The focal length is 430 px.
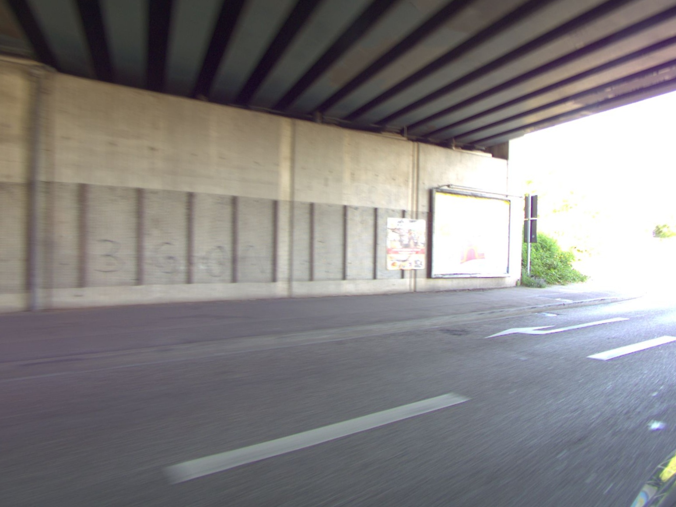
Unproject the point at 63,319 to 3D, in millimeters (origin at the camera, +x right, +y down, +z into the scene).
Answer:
(-4788, 1100, 7417)

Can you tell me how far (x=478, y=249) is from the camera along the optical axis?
14.7 meters

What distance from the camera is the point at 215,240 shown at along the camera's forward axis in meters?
10.1

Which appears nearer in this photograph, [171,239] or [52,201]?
[52,201]

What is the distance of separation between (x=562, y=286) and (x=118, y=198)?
14483 millimetres

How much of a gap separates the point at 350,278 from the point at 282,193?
2.99m

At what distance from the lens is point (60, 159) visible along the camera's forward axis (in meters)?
8.32

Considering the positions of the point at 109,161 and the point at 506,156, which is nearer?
the point at 109,161

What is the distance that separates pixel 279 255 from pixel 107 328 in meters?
4.82

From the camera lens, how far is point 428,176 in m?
13.7

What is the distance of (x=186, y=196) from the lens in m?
9.65

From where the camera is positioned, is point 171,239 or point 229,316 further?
point 171,239

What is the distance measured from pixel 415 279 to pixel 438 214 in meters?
2.15

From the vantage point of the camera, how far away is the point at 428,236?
13.7 m

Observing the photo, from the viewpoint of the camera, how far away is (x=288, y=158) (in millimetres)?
11058

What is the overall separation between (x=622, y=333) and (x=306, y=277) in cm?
688

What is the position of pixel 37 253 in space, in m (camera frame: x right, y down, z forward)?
(-5.72, -0.01, 8.08)

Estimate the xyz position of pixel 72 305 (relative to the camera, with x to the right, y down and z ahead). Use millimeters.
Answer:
(-5285, 1001, 8486)

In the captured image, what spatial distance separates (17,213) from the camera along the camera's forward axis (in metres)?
7.95

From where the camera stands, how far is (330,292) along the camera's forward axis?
11.8 metres

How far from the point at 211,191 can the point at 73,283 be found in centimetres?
338

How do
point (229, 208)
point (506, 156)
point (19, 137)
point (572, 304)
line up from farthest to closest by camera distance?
point (506, 156), point (572, 304), point (229, 208), point (19, 137)

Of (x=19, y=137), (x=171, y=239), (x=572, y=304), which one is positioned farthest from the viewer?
(x=572, y=304)
